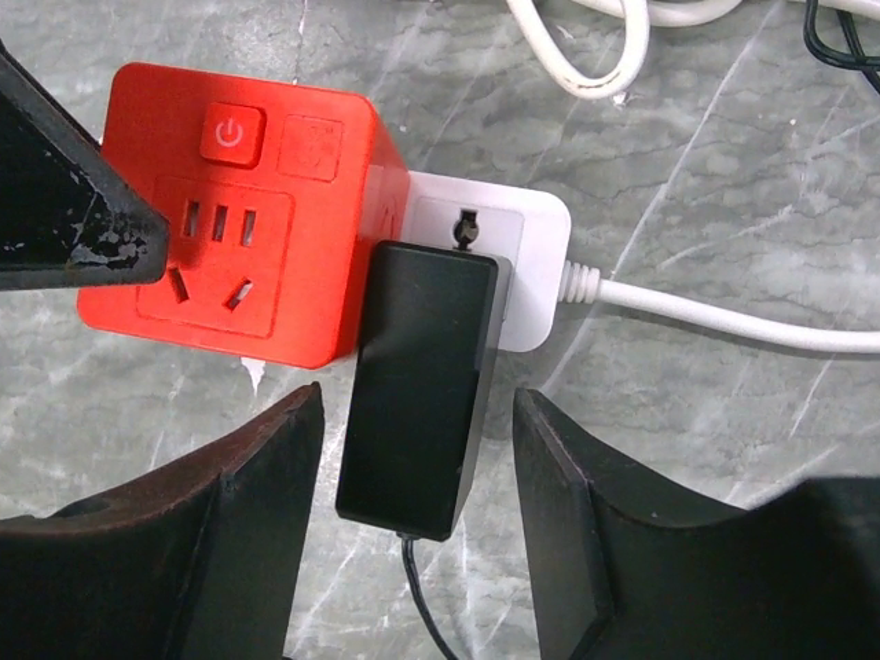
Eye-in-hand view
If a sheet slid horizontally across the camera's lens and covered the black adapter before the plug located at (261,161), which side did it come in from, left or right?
right

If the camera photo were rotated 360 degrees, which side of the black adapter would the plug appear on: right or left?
left

